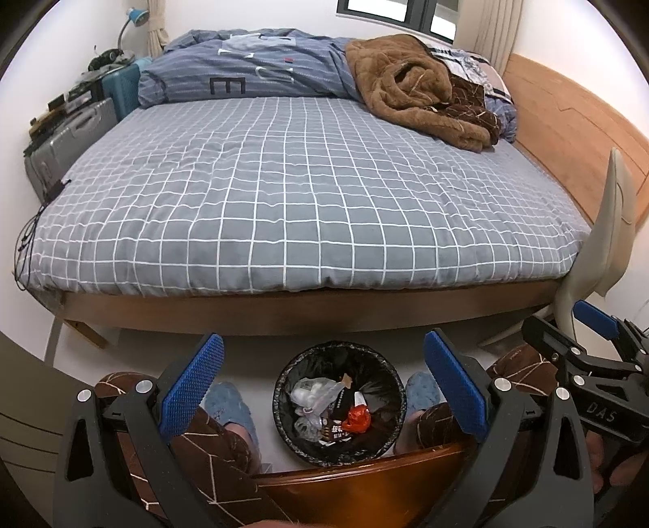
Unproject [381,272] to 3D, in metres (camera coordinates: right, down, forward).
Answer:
(0.089, 0.008, 0.364)

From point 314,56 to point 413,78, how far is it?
40.7 cm

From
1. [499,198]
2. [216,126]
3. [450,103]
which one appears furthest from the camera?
[450,103]

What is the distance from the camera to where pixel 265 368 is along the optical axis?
2.329ft

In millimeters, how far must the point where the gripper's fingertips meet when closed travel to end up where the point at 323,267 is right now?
220

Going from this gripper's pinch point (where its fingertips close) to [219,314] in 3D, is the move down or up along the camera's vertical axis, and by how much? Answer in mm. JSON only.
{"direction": "down", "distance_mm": 53}

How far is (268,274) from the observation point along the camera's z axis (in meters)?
0.336

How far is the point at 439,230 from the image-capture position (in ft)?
1.316

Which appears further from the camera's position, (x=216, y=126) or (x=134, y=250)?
(x=216, y=126)

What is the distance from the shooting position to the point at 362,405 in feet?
1.846

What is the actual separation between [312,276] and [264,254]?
0.074m

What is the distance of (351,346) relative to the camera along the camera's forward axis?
20.98 inches

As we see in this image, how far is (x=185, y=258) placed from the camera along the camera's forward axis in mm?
327

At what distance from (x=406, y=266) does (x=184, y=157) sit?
51.6 cm

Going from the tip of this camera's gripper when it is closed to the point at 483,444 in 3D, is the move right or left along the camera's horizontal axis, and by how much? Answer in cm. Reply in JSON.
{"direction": "right", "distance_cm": 4.2}

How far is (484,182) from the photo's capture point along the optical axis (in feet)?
1.882

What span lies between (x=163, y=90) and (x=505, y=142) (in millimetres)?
1739

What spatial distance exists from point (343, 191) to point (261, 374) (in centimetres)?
57.8

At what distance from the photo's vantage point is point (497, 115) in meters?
0.879

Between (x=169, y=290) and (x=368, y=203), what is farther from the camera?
(x=368, y=203)

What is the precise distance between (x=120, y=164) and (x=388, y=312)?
0.744 m

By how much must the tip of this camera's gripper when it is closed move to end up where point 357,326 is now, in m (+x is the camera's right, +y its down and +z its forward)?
(0.079, 0.095, 0.406)

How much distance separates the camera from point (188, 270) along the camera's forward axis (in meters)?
0.329

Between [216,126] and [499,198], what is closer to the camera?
[499,198]

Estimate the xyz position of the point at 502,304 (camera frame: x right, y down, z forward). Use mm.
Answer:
(507, 103, 563)

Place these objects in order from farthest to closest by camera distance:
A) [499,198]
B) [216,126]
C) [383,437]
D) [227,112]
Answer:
[227,112] → [216,126] → [499,198] → [383,437]

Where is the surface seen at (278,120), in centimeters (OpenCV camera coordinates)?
(-13.3, -44.1, 65.4)
